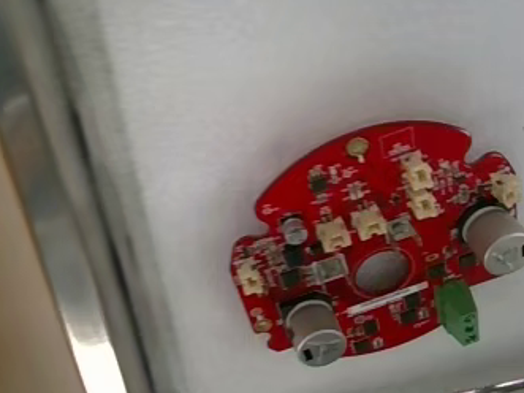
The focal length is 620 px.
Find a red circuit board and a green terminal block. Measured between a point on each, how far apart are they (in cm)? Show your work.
Red circuit board: pixel (341, 194), depth ≈ 18.0 cm
Green terminal block: pixel (456, 309), depth ≈ 20.3 cm
Offset across the image ≈ 5.7 cm
Depth offset = 20.3 − 18.0 = 2.3 cm
Total distance = √(offset across the image² + depth offset²) = √(5.7² + 2.3²) = 6.1 cm
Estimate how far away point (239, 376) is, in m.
0.222
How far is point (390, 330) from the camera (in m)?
0.215
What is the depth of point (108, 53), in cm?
17.1
